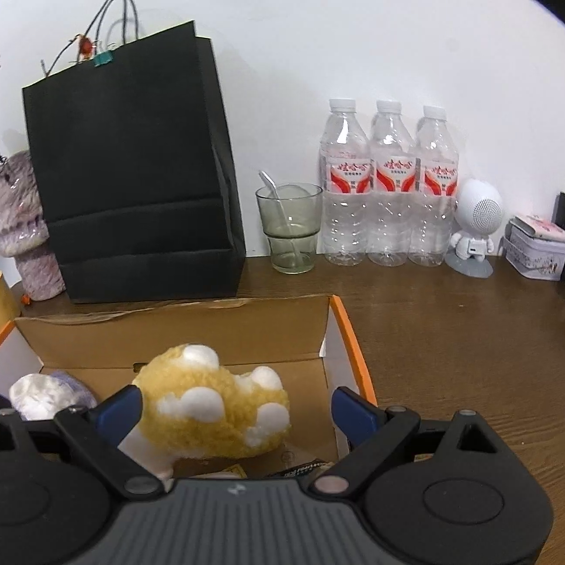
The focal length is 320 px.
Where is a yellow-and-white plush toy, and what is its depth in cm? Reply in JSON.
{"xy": [202, 410], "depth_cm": 15.9}
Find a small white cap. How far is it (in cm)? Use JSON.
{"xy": [337, 104], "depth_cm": 32.3}
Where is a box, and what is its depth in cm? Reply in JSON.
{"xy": [306, 338], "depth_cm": 28.1}
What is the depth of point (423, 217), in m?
0.375
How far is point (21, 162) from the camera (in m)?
0.351
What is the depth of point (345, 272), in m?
0.423
